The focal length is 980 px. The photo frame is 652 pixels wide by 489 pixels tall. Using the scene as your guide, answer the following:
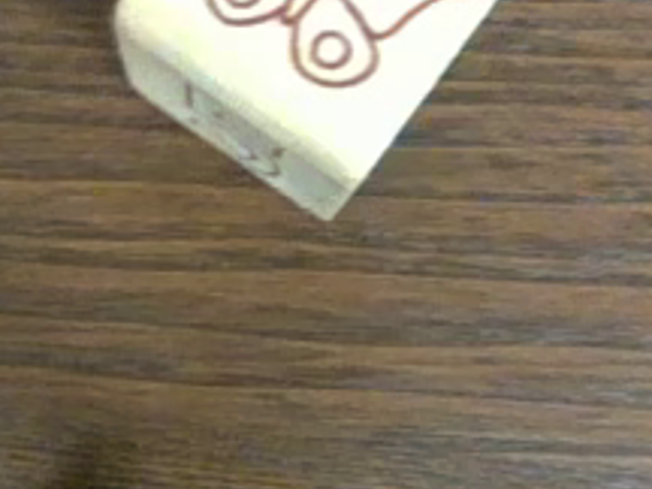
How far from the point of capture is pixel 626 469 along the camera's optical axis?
13.1cm

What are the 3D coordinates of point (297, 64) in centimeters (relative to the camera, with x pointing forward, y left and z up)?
(10.1, 0.3, 1.8)

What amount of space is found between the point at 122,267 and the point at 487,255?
1.82 inches

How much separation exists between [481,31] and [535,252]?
0.03m

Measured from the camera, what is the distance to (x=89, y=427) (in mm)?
124

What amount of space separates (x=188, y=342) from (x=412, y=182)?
0.04 meters

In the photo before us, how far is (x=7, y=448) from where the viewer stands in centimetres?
12.3

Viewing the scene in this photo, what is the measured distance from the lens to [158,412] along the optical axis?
12.5 centimetres

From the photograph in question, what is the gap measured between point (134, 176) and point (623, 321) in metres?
0.06

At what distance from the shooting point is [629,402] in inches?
5.20

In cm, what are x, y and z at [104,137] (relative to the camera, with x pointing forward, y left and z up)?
(12.9, 2.9, 1.4)

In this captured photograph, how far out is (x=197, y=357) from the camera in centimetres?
12.7

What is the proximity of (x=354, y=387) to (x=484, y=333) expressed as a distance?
0.057ft

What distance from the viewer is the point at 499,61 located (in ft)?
0.44

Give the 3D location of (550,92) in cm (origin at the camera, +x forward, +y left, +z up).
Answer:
(13.6, -2.7, 1.9)

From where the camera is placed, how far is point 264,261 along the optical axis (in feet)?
0.42

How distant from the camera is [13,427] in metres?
0.12
